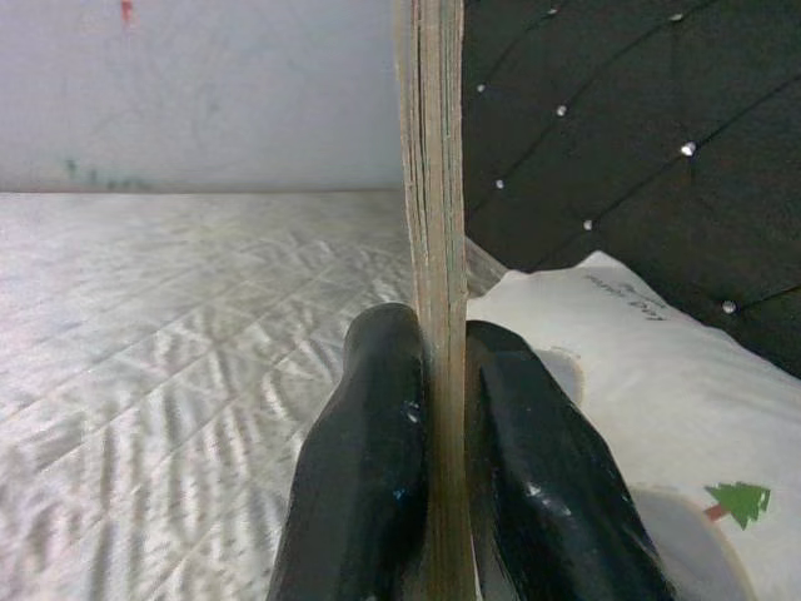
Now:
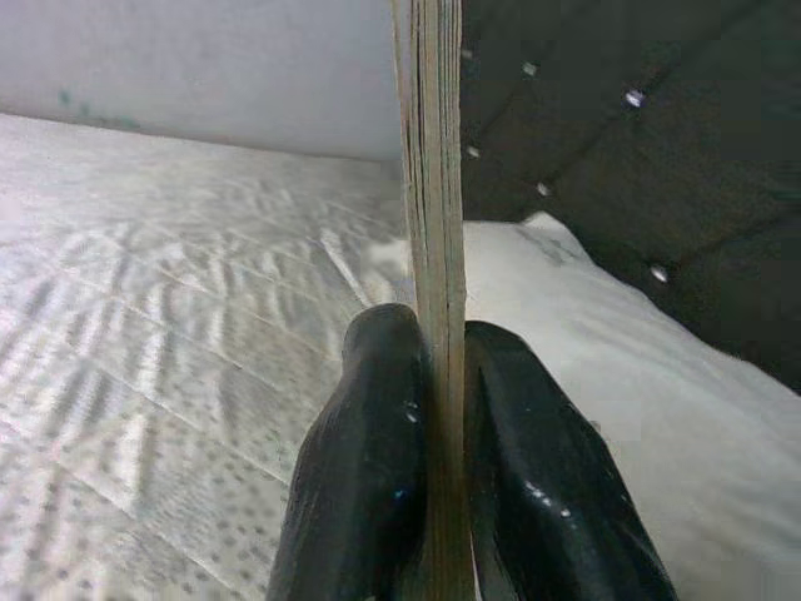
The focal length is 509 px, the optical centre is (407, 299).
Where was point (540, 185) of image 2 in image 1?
[586, 222]
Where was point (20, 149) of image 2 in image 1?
[50, 235]
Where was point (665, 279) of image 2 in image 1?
[738, 315]
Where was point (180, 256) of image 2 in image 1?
[267, 339]
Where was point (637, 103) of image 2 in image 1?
[690, 152]
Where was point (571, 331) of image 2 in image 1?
[706, 394]
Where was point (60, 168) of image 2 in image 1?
[101, 252]
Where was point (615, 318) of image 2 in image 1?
[735, 374]
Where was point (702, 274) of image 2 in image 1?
[779, 312]
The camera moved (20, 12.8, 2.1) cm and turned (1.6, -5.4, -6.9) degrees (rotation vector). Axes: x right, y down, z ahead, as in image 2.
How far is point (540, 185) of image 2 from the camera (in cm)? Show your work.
Match in image 1: (586, 222)
Lens distortion: small
Without the rotation = (586, 222) rotated by (-1.6, 5.4, 6.9) degrees = (649, 259)
Disparity in x = 649 − 540 = 109 px
Pixels from centre = 649 − 407 = 242 px
Depth = (focal length × move right − pixels from centre × move ahead) / disparity = (509 × 20 − 242 × 2.1) / 109 = (10180 − 508.2) / 109 = 9671.8 / 109 = 88.7 cm
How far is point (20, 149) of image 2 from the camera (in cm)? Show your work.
Match in image 1: (50, 235)
Lens distortion: small
Without the rotation = (50, 235) rotated by (-1.6, 5.4, 6.9) degrees = (127, 216)
Disparity in x = 127 − 20 = 107 px
Pixels from centre = 127 − 407 = -280 px
Depth = (focal length × move right − pixels from centre × move ahead) / disparity = (509 × 20 − (-280) × 2.1) / 107 = (10180 − (-588)) / 107 = 10768 / 107 = 100.6 cm
